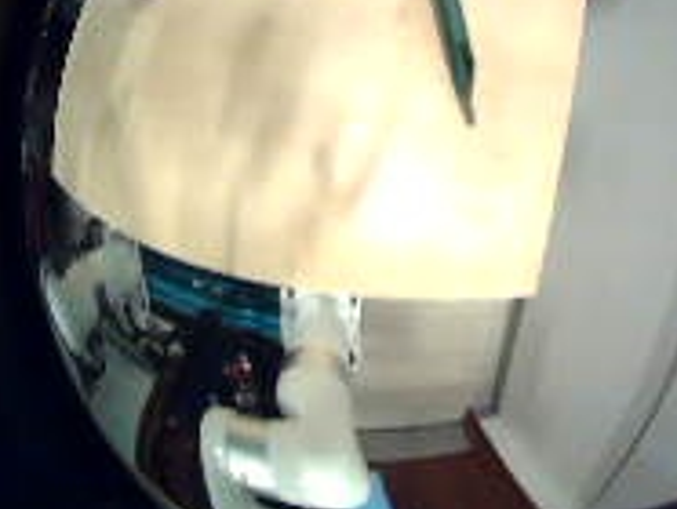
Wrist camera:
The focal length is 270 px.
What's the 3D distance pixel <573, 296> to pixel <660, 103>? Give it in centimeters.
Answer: roughly 77.3 centimetres
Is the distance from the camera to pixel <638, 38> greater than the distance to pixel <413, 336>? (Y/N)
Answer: N
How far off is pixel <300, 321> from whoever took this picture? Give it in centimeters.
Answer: roughly 48.8 centimetres
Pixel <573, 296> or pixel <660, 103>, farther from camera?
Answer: pixel <573, 296>
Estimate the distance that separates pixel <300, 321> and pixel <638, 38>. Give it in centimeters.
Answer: roughly 126.1 centimetres
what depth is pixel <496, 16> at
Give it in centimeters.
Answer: roughly 27.5 centimetres
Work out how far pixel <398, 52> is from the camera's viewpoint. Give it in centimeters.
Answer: roughly 32.8 centimetres
